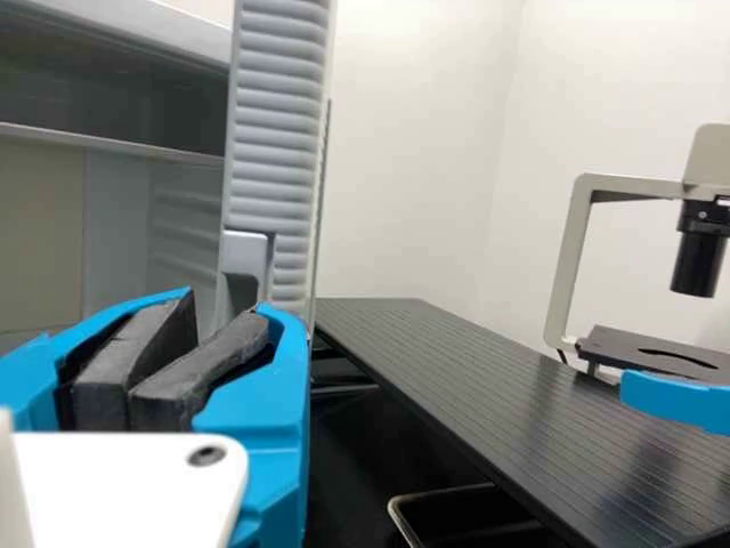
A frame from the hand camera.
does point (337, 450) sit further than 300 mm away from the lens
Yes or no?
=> Yes
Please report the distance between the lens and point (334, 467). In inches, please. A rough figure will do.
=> 21
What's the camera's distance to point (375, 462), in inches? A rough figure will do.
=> 21
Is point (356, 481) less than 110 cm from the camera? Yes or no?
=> Yes
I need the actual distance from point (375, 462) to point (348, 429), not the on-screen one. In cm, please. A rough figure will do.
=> 7
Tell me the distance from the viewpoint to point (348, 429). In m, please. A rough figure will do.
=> 0.61
